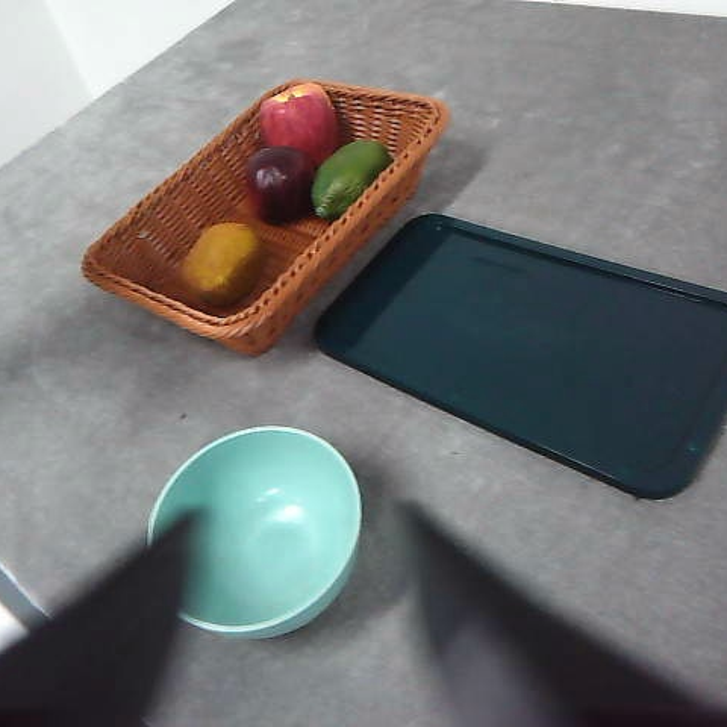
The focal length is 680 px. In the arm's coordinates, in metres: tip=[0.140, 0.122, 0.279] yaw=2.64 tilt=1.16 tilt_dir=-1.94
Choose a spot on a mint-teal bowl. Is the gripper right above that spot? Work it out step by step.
Mint-teal bowl: at (261, 529)
Spot straight below the gripper: below the picture
Offset right in the picture: about -0.092 m
Offset up in the picture: about 0.150 m
Picture right, in the arm's axes = (cos(yaw), sin(yaw)) = (cos(2.64), sin(2.64)) = (-0.877, 0.481)
Picture up, in the arm's axes = (-sin(yaw), cos(yaw)) = (-0.481, -0.877)
Move = offset right * picture right + offset up * picture up = -0.092 * (-0.877, 0.481) + 0.150 * (-0.481, -0.877) = (0.009, -0.176) m
Goal = tip + move = (0.140, 0.122) + (0.009, -0.176) = (0.149, -0.054) m
Distance to move = sqrt(0.009^2 + (-0.176)^2) = 0.176 m
Lined up (within 0.02 m)? 0.176 >= 0.02, so no
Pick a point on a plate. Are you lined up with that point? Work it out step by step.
Plate: at (542, 347)
Spot straight below the gripper: below the picture
Offset right in the picture: about 0.099 m
Offset up in the picture: about 0.261 m
Picture right, in the arm's axes = (cos(yaw), sin(yaw)) = (cos(2.64), sin(2.64)) = (-0.877, 0.481)
Picture up, in the arm's axes = (-sin(yaw), cos(yaw)) = (-0.481, -0.877)
Move = offset right * picture right + offset up * picture up = 0.099 * (-0.877, 0.481) + 0.261 * (-0.481, -0.877) = (-0.212, -0.181) m
Goal = tip + move = (0.140, 0.122) + (-0.212, -0.181) = (-0.072, -0.059) m
Distance to move = sqrt((-0.212)^2 + (-0.181)^2) = 0.279 m
Lined up (within 0.02 m)? 0.279 >= 0.02, so no
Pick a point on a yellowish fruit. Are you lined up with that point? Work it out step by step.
Yellowish fruit: at (224, 261)
Spot straight below the gripper: below the picture
Offset right in the picture: about -0.111 m
Offset up in the picture: about 0.348 m
Picture right, in the arm's axes = (cos(yaw), sin(yaw)) = (cos(2.64), sin(2.64)) = (-0.877, 0.481)
Picture up, in the arm's axes = (-sin(yaw), cos(yaw)) = (-0.481, -0.877)
Move = offset right * picture right + offset up * picture up = -0.111 * (-0.877, 0.481) + 0.348 * (-0.481, -0.877) = (-0.070, -0.359) m
Goal = tip + move = (0.140, 0.122) + (-0.070, -0.359) = (0.070, -0.237) m
Distance to move = sqrt((-0.070)^2 + (-0.359)^2) = 0.366 m
Lined up (within 0.02 m)? 0.366 >= 0.02, so no
